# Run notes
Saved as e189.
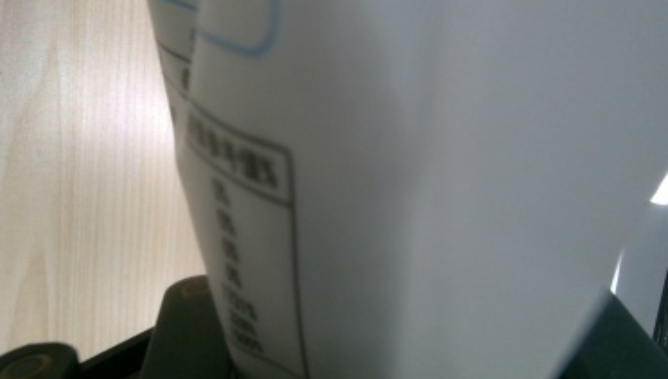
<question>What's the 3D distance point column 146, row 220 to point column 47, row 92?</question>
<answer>10.7 cm</answer>
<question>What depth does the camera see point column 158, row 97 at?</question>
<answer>24.0 cm</answer>
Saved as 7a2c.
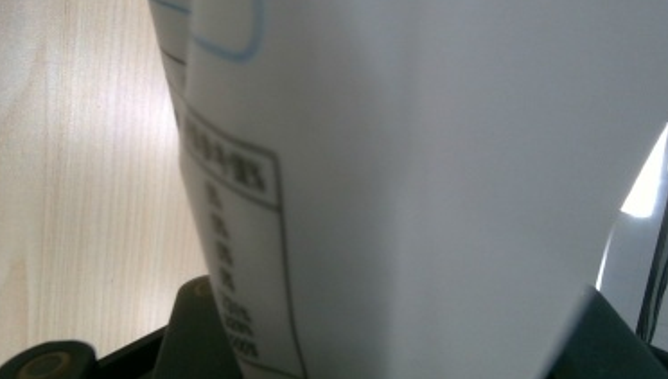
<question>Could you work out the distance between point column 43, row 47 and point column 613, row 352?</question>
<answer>20.1 cm</answer>
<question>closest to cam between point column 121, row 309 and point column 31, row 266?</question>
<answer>point column 31, row 266</answer>
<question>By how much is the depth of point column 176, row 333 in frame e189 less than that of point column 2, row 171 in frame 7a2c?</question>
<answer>7.6 cm</answer>
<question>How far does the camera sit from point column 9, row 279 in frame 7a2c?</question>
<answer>15.4 cm</answer>
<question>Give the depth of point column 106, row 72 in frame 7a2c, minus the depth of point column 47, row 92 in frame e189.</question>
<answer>3.6 cm</answer>
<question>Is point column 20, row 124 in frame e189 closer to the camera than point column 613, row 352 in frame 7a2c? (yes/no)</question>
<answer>no</answer>
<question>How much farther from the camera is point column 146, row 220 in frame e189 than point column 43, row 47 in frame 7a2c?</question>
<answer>9.4 cm</answer>
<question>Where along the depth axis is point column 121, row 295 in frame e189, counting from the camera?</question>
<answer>22.8 cm</answer>
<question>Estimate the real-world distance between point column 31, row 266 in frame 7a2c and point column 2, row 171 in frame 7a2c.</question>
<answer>4.6 cm</answer>
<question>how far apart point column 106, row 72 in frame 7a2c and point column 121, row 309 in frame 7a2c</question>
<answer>14.6 cm</answer>
